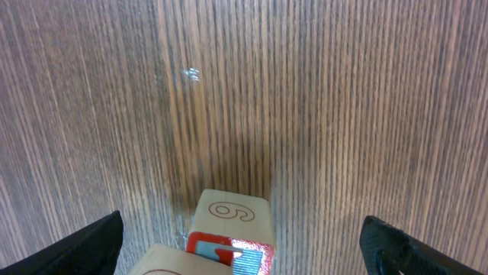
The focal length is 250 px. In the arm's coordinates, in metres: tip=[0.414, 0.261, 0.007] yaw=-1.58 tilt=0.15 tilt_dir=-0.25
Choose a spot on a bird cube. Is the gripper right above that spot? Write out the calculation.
Bird cube: pixel (232, 239)
Spot straight below the gripper: (241, 227)
Error right in the image ≈ -0.003 m
Error up in the image ≈ 0.006 m (measured parallel to the ground, though from here the point appears below the landing spot)
Image right, in the arm's axes = (cos(yaw), sin(yaw)) = (cos(-1.58), sin(-1.58)) = (-0.009, -1.000)
Image up, in the arm's axes = (-sin(yaw), cos(yaw)) = (1.000, -0.009)
Move = error right · image right + error up · image up = -0.003 · (-0.009, -1.000) + 0.006 · (1.000, -0.009) = (0.006, 0.003) m
Target = tip + move = (0.414, 0.261) + (0.006, 0.003) = (0.420, 0.264) m
Distance to move = √(0.006² + 0.003²) = 0.007 m
Lined up (within 0.02 m)? 0.007 < 0.02, so yes
